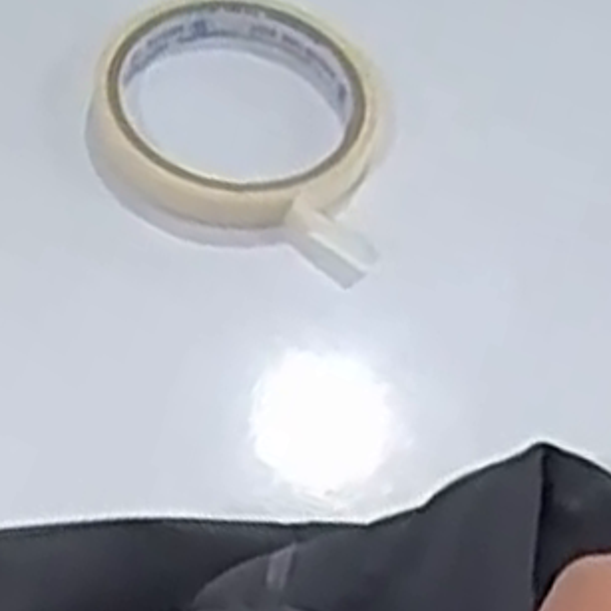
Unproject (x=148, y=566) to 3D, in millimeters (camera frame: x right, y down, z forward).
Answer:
(-38, 63, 364)

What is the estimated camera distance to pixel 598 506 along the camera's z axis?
0.365 meters

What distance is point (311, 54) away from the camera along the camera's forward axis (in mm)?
507

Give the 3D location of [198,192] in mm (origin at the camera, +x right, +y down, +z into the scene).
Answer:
(-33, -35, 459)

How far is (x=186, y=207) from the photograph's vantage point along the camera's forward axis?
1.513 feet

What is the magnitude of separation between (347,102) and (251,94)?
0.038 m

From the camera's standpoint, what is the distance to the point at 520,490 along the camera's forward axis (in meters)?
0.367

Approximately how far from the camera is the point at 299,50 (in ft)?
1.666

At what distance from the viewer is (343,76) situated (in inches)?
19.62

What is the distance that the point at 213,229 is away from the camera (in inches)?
18.24

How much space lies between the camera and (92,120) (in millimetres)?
474

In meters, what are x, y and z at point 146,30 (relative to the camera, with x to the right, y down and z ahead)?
(-0.053, -0.092, 0.504)

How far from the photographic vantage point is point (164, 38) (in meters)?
0.508
